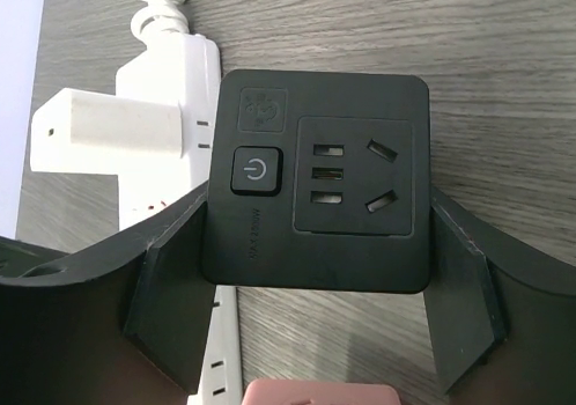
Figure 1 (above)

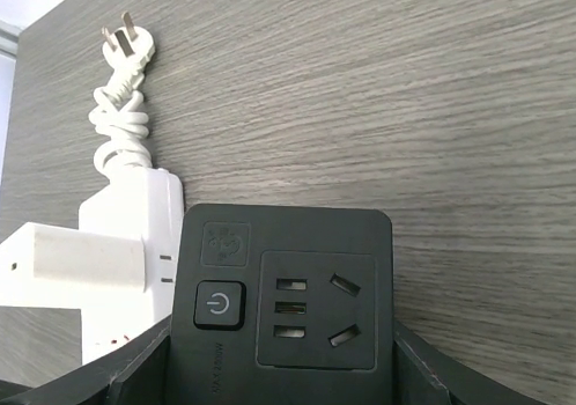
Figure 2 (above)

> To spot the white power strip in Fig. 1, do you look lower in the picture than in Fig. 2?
no
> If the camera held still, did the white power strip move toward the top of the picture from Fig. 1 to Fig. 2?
no
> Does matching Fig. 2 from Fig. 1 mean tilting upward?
yes
